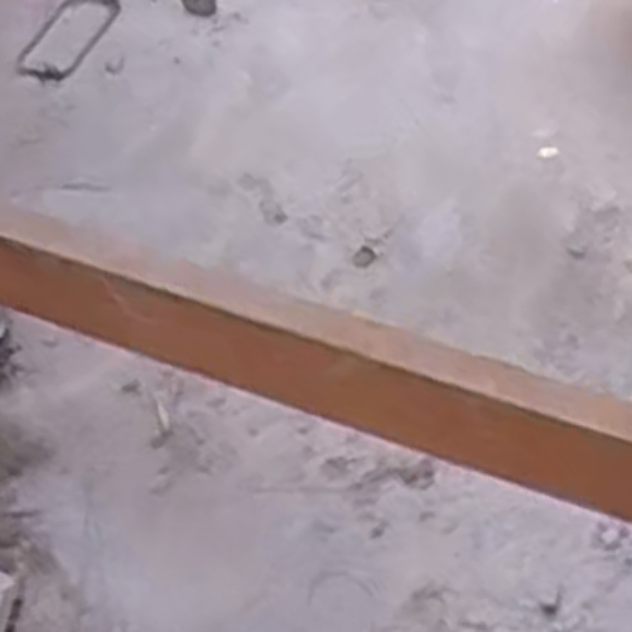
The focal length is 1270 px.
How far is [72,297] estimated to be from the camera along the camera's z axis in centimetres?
61.3

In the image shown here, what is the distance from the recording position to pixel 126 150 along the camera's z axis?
4.269ft

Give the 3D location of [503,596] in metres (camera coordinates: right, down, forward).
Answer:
(0.142, 0.210, 0.950)

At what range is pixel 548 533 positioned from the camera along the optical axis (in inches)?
38.62

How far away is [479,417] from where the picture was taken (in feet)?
1.75

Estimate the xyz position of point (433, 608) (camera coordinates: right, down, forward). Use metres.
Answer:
(0.089, 0.219, 0.952)

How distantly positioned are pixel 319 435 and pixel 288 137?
1.256ft

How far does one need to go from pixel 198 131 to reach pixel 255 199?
11.1 cm

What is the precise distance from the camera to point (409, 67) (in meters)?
1.35

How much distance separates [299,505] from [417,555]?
10.4 centimetres

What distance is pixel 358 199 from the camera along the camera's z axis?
1210mm

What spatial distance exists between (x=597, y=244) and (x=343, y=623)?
0.45 m

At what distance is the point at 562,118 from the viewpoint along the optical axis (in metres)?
1.27

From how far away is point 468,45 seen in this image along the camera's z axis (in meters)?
1.38

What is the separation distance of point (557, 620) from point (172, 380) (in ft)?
1.26

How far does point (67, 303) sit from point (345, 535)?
17.42 inches

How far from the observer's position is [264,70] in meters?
1.40

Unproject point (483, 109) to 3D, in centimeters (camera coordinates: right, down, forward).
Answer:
(17.3, -21.2, 129.2)
